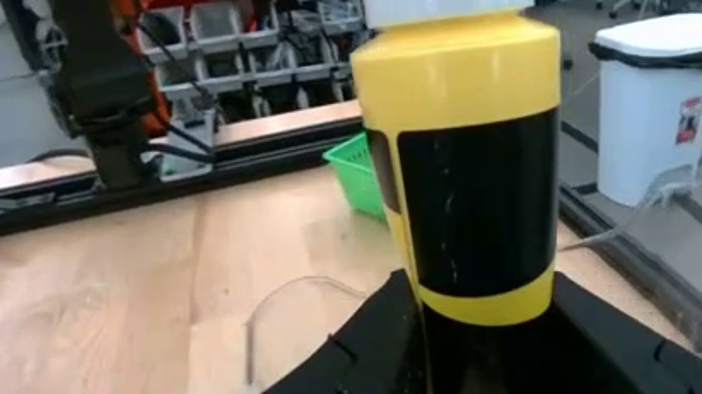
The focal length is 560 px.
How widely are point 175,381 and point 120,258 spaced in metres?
0.175

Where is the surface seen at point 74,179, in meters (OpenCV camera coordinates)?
(-0.280, -0.017, 0.607)

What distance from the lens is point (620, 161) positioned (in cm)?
181.9

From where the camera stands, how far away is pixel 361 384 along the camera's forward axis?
0.063 meters

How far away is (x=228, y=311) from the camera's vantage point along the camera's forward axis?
1.369ft

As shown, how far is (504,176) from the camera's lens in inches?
3.01

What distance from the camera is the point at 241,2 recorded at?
6.758 feet

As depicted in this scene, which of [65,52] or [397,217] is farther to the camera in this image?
[65,52]

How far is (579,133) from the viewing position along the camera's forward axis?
2387mm

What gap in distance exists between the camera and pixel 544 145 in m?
0.078

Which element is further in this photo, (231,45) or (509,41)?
(231,45)

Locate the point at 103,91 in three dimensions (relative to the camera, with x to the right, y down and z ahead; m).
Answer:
(-0.216, -0.094, 0.521)

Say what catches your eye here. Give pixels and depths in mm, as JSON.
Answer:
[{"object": "yellow paint bottle", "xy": [463, 214], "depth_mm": 79}]

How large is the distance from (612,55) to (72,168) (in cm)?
157.2

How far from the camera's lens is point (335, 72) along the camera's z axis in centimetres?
215.1

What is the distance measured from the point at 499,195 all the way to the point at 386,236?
0.394 metres

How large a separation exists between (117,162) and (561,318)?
1.811ft

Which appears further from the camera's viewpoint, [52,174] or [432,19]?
[52,174]
